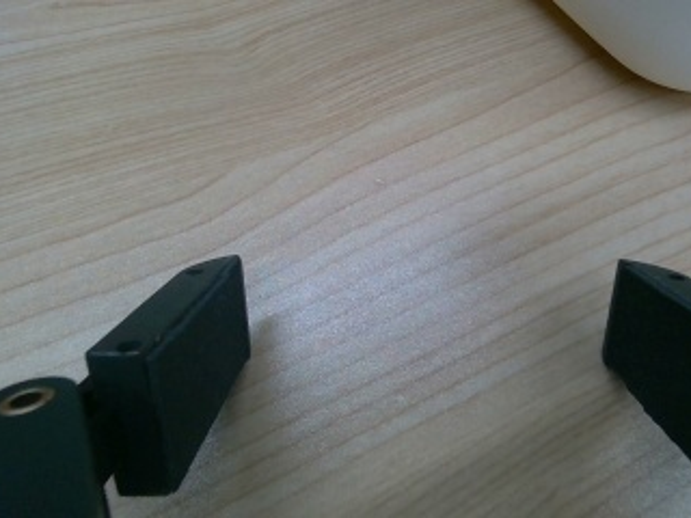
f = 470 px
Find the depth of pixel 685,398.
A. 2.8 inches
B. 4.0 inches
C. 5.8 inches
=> A.
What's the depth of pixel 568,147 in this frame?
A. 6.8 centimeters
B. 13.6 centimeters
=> B.
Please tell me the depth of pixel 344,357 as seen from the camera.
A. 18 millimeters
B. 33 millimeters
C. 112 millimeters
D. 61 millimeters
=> C.
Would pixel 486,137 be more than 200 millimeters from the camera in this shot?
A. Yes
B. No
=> B.
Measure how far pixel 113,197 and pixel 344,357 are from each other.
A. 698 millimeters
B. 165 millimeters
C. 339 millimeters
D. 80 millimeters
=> D.
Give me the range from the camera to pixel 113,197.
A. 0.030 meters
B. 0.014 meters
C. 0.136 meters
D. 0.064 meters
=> C.
